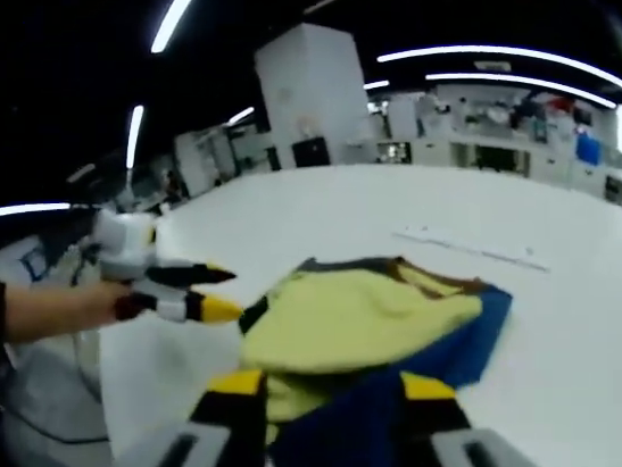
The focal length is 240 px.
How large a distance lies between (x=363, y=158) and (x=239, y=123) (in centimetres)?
374.6

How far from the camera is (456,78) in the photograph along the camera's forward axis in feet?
14.361

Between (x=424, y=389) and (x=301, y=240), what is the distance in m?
0.428

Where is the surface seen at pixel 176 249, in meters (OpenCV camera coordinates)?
(-0.431, 0.039, 0.679)

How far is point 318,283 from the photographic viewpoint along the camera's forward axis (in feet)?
0.813

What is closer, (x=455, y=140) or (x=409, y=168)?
(x=409, y=168)

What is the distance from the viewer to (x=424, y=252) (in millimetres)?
353

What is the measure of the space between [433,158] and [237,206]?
189.8cm

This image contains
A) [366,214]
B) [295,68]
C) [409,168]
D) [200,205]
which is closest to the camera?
[366,214]

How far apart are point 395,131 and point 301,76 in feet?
4.385

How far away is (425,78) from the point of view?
4909 mm

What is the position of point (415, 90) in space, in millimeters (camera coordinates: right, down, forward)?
(2583, -3829, 4955)

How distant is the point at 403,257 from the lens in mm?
336

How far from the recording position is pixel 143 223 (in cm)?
22.6

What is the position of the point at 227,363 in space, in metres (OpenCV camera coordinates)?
(-0.102, 0.150, 0.241)

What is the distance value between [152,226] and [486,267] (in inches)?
17.60

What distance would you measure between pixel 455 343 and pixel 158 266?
1.116 ft

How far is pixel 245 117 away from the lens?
5.116 m

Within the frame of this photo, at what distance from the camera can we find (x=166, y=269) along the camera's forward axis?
264 millimetres

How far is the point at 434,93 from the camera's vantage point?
496.6 cm

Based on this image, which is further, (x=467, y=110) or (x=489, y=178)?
(x=467, y=110)

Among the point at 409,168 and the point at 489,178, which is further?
the point at 409,168

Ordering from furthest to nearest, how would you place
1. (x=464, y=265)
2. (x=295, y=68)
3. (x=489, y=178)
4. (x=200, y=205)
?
(x=295, y=68)
(x=200, y=205)
(x=489, y=178)
(x=464, y=265)
